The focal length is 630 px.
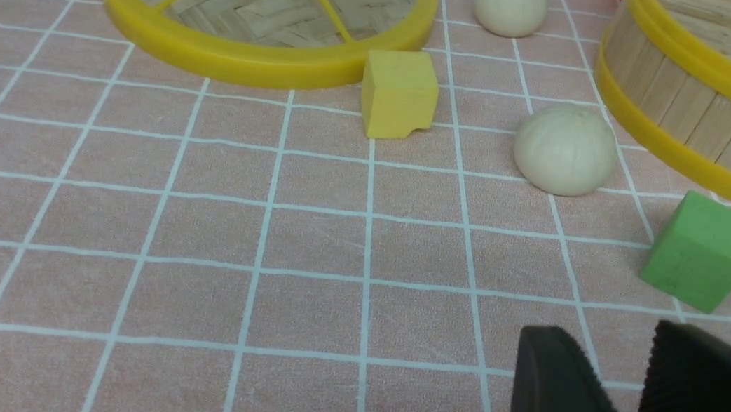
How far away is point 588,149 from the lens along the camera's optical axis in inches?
12.78

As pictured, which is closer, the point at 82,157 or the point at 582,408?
the point at 582,408

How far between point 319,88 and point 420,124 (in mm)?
69

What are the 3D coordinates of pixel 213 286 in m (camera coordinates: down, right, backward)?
(0.034, -0.065, -0.268)

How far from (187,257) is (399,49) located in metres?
0.20

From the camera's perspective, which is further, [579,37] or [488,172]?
[579,37]

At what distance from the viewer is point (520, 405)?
11.0 cm

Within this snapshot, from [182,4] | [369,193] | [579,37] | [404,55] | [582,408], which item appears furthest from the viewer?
[579,37]

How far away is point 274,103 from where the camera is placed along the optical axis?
363 millimetres

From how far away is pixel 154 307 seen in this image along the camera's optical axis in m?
0.26

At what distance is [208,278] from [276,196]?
0.192ft

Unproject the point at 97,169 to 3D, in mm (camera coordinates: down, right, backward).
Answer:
(-18, -129, -307)

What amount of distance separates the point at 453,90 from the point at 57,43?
0.24 meters

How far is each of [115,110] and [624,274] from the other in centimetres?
27.3

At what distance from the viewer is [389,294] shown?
27.8 centimetres

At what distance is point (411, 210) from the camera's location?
0.32 meters

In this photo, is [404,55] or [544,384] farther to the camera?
[404,55]

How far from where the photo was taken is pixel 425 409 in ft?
0.79

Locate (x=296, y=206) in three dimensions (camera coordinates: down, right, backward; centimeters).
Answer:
(0.0, -3.4, -30.8)

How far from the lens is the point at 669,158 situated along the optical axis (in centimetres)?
37.0

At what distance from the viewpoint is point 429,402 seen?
24.4 cm

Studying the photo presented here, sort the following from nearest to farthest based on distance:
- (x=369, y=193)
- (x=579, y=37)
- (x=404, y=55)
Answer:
(x=369, y=193)
(x=404, y=55)
(x=579, y=37)
